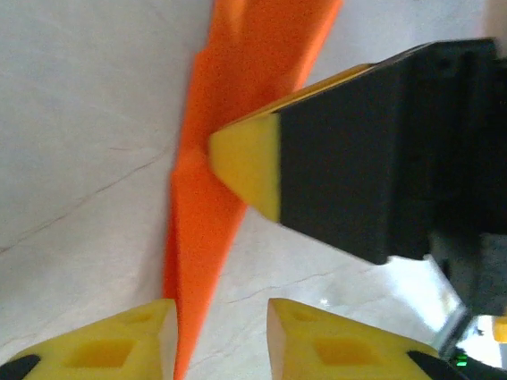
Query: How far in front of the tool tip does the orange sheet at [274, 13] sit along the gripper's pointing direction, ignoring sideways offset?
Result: 3.8in
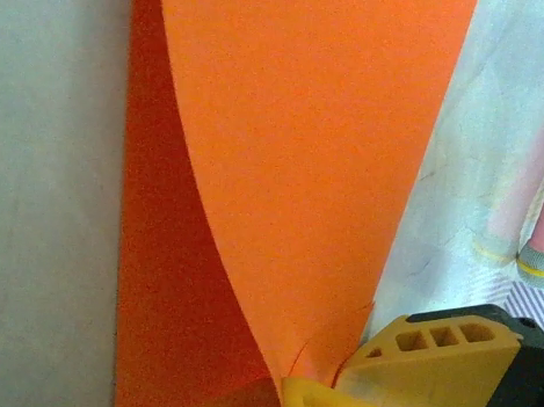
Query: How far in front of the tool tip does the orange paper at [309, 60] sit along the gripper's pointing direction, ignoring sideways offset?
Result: 0.9in
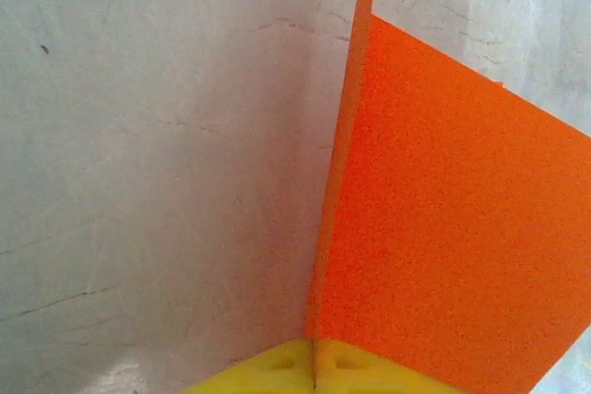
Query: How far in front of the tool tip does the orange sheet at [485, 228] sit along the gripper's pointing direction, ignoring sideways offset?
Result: 2.4in
